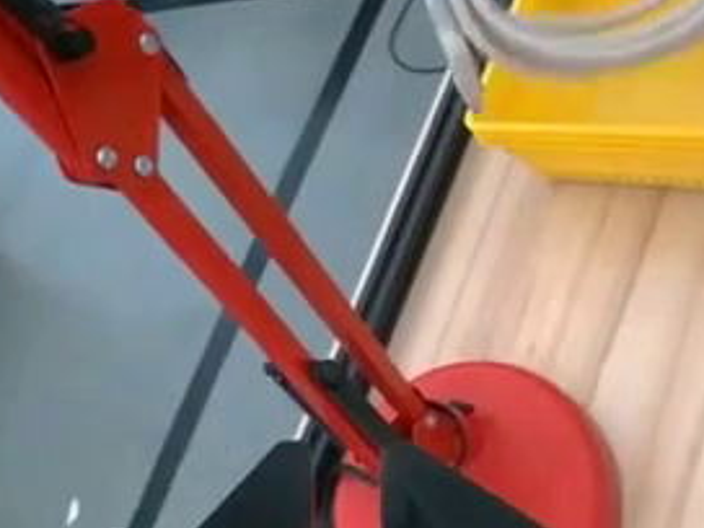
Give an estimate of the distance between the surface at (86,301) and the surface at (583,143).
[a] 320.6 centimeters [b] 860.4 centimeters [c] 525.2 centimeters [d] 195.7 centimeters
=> d
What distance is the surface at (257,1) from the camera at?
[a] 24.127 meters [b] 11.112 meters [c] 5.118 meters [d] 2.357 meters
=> d
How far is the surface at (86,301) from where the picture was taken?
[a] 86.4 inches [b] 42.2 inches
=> a
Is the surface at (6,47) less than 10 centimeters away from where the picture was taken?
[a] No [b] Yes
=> a
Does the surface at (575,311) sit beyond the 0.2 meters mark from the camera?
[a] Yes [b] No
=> a
